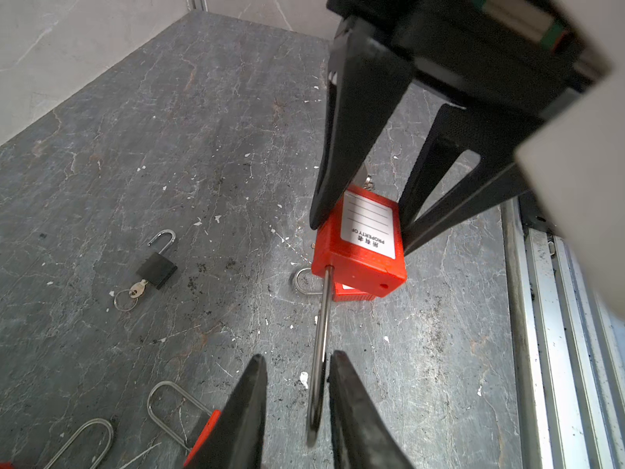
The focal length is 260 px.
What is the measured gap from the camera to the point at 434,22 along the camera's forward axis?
6.9cm

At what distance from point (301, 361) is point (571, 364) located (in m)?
0.276

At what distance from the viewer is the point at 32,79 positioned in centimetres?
37.9

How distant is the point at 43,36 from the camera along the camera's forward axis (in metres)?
0.376

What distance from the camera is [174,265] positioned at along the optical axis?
28.0 cm

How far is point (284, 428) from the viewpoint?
0.231 m

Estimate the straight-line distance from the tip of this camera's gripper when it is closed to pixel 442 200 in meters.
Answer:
0.089

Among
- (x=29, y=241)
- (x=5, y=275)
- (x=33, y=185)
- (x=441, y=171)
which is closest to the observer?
(x=441, y=171)

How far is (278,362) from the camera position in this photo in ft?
0.837

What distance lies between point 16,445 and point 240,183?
30.6cm

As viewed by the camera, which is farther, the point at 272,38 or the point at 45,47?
the point at 272,38

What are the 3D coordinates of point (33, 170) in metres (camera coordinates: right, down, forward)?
(-0.384, -0.081, 0.335)

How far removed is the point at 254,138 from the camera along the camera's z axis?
404 mm

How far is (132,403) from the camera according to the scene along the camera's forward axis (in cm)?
22.8

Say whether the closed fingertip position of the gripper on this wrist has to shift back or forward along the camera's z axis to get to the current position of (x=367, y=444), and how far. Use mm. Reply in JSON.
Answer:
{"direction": "back", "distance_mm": 32}

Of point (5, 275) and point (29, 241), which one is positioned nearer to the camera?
point (5, 275)

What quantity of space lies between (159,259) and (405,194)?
0.862 feet

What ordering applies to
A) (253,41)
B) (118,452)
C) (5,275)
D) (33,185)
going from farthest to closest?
(253,41), (33,185), (5,275), (118,452)

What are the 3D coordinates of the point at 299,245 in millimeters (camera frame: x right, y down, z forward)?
(-17, 11, 319)

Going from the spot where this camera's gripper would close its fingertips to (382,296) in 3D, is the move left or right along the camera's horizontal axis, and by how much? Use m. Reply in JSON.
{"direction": "right", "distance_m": 0.039}

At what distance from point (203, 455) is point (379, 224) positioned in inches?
3.99

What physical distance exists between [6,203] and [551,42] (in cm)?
50.8

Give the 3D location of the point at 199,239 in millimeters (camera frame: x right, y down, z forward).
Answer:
(-138, 5, 310)

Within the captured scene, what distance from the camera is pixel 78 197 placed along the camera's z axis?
1.054 feet

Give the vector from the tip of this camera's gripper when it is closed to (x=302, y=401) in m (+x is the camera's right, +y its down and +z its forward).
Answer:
(-0.004, 0.092, 0.146)

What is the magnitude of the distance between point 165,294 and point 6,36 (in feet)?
1.419

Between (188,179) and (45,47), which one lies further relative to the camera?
(45,47)
